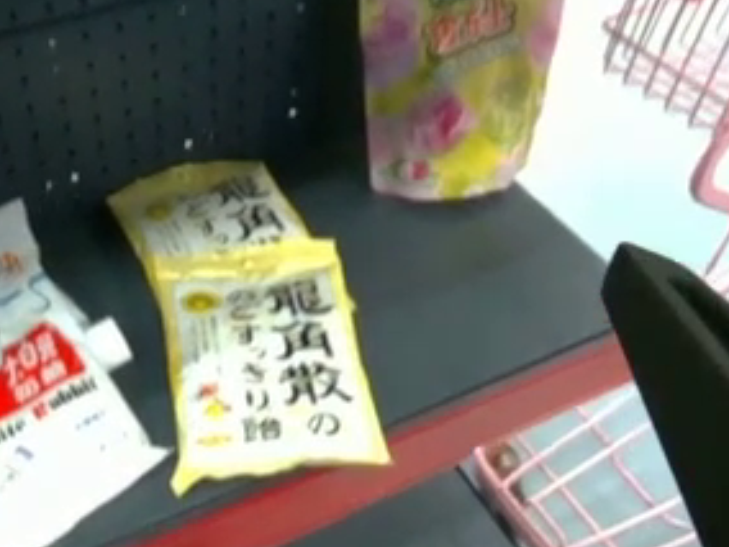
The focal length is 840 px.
<question>At what distance from the camera does the surface at (519, 237) appear? (Unit: cm)</question>
<answer>70.3 cm</answer>
<question>How far is it from the pale floral pouch at (453, 21) over to the white bag at (19, 409)? (Unit: cm)</question>
<answer>42.0 cm</answer>
<question>The white bag at (19, 409): more than 20 cm from the lens or not? (Y/N)</question>
<answer>Y</answer>
<question>Any idea how far the surface at (247, 332) is from the surface at (445, 319)? (Unit: cm)</question>
<answer>15.1 cm</answer>
<question>What distance separates the surface at (365, 512) from the surface at (363, 201)? (Unit: cm)</question>
<answer>40.2 cm</answer>
<question>Find the depth of the pale floral pouch at (453, 21). (Unit: cm)</question>
<answer>65.5 cm</answer>
<question>What distance separates the surface at (445, 319) from the camera? (Unit: cm)</question>
<answer>62.7 cm</answer>
